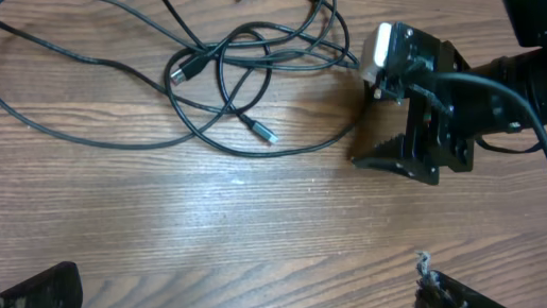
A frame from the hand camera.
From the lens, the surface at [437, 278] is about 0.089 metres away.
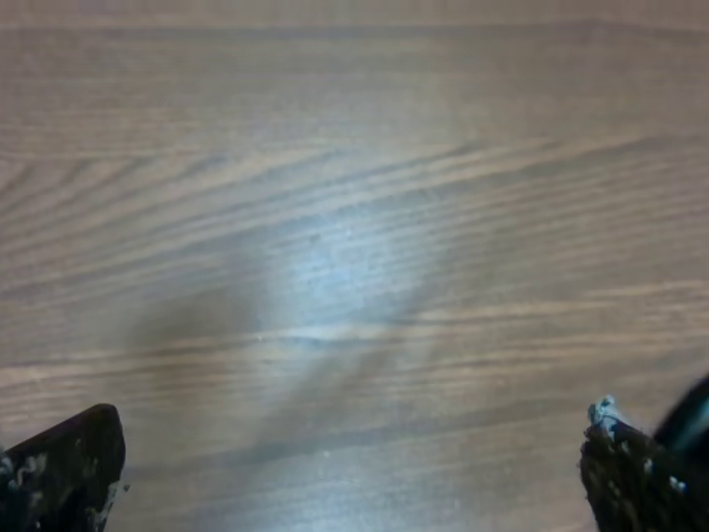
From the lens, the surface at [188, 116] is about 0.319 metres away.
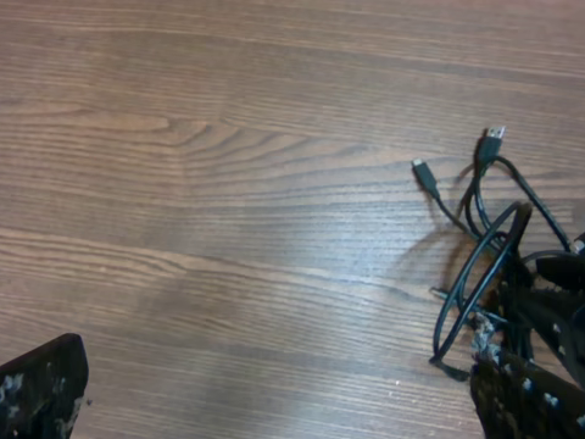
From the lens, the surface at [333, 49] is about 0.381 metres away.
